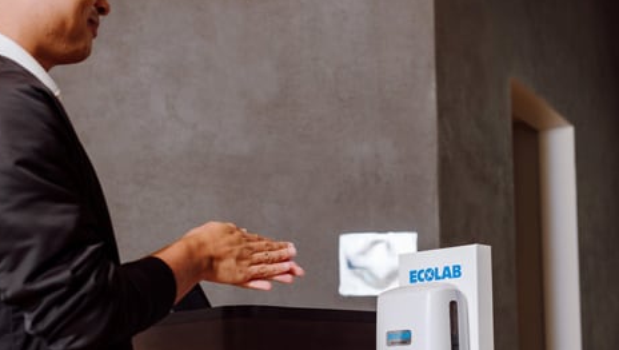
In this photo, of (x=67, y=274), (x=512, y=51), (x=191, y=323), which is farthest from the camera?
(x=512, y=51)

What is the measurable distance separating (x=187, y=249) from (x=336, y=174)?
2088mm

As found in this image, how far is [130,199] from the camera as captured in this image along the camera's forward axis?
3719 millimetres

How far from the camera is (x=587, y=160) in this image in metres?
5.25

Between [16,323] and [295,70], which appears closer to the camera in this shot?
[16,323]

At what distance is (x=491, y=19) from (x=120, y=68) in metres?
1.33

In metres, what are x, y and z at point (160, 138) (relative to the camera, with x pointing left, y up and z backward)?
(0.48, 0.12, -3.73)

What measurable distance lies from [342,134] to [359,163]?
111mm

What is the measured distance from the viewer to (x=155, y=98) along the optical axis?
3761 mm

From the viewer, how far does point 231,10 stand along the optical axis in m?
3.74

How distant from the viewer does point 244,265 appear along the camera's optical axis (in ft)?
5.14

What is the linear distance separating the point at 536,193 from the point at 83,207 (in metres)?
3.99

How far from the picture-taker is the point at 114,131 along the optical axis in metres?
3.78

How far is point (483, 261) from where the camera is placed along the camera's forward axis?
233 cm

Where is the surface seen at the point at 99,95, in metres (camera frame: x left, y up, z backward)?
(0.68, 0.26, -3.81)

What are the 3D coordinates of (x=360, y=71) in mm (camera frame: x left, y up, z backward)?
(-161, 322, -3608)

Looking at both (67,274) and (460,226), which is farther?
(460,226)

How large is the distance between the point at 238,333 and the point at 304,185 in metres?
1.21

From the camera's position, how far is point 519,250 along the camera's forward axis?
5014mm

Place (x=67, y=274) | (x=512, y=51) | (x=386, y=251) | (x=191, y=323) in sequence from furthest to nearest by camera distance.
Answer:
(x=512, y=51) → (x=386, y=251) → (x=191, y=323) → (x=67, y=274)

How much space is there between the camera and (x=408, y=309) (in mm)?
2333

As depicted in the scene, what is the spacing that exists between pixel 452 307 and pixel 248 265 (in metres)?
0.84

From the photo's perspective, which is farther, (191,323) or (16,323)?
(191,323)
